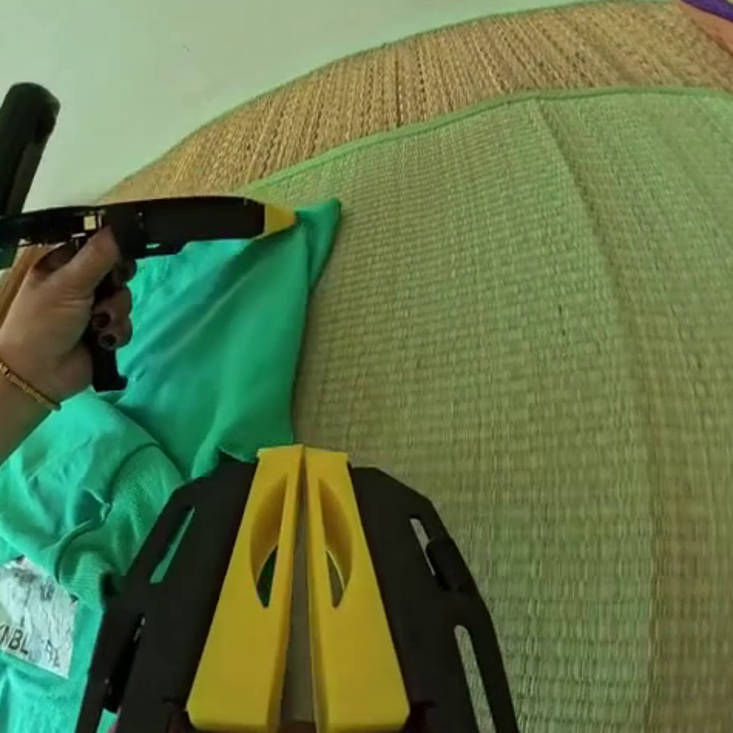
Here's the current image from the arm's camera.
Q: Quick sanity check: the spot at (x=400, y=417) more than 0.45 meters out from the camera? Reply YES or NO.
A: NO.
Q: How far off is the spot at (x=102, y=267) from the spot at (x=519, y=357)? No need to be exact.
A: Approximately 23 centimeters.
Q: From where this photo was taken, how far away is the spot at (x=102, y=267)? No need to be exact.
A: Approximately 22 centimeters.
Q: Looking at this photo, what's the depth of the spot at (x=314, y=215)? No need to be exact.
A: Approximately 32 centimeters.
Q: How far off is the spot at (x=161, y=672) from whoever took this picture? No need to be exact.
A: Approximately 5 centimeters.
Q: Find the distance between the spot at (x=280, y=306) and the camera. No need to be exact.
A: Approximately 27 centimeters.
